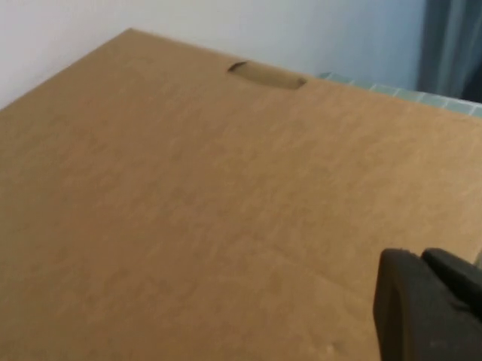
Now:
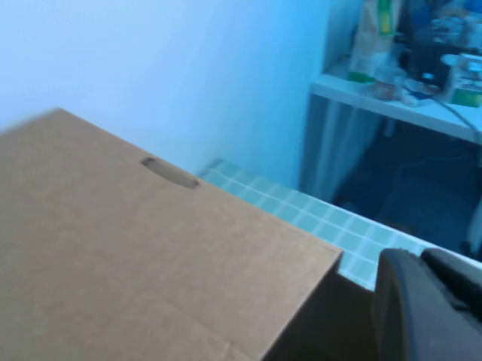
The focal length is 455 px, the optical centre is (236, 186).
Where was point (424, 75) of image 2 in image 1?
out of view
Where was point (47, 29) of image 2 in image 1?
out of view
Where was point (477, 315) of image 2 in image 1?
on the gripper
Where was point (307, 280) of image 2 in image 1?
out of view
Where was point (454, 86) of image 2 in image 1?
out of view
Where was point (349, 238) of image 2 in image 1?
out of view
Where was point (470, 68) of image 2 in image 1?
out of view
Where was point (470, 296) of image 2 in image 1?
on the gripper
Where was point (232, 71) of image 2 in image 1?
out of view
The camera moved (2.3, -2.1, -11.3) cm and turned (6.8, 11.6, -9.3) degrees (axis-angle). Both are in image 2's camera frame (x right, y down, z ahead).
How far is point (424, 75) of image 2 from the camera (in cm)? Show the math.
Match in image 1: out of view, so can't triangulate
Depth by eye: about 104.1 cm
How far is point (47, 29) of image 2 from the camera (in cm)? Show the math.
Match in image 1: out of view, so can't triangulate
Depth by eye: about 49.3 cm
